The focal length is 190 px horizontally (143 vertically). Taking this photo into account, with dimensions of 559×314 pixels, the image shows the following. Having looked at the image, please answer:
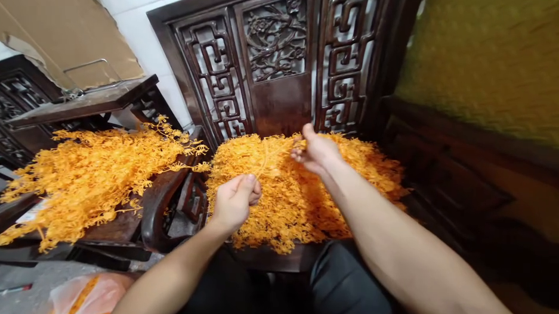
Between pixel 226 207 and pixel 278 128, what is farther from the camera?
pixel 278 128

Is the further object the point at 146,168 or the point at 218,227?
the point at 146,168

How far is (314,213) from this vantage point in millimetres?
527

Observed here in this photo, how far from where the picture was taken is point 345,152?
56.9 centimetres

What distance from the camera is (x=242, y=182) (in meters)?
0.28

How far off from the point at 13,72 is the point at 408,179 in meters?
1.23

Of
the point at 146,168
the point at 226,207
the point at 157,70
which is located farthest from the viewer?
the point at 157,70

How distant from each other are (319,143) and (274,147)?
0.628 feet

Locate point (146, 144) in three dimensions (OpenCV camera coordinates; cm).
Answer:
(-36.1, -4.9, 43.9)

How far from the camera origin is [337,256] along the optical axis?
33.8 centimetres

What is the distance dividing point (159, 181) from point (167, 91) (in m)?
0.46

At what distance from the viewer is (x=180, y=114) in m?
0.66

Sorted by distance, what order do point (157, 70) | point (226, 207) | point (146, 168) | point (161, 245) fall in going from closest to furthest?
point (226, 207) < point (161, 245) < point (146, 168) < point (157, 70)

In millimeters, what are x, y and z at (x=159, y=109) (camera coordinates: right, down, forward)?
(-367, -201, 517)

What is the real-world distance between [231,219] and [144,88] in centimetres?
46.0

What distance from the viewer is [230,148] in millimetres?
557

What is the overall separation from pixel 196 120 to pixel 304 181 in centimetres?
42.6

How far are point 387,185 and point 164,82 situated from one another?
0.76 meters

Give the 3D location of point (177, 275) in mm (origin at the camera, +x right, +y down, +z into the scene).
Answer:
(-140, 227, 230)

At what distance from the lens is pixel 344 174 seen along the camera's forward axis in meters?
0.36

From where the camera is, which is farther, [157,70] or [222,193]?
[157,70]

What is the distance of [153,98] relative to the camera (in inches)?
18.44

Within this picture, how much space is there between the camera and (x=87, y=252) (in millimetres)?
460
